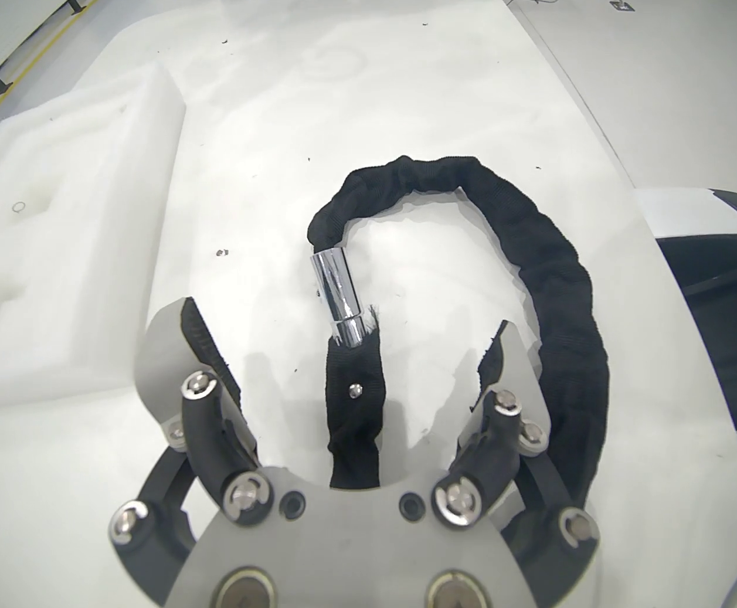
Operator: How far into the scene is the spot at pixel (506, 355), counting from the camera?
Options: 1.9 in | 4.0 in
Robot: 4.0 in
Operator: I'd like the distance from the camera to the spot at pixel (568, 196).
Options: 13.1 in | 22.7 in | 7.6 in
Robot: 7.6 in
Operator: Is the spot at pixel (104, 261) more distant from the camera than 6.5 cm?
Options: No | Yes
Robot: Yes
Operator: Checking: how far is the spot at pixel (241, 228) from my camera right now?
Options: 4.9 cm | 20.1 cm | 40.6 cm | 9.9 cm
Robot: 20.1 cm
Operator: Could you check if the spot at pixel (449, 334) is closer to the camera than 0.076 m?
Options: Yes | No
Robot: No
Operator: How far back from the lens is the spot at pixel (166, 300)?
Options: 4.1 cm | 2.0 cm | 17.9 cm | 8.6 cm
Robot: 17.9 cm
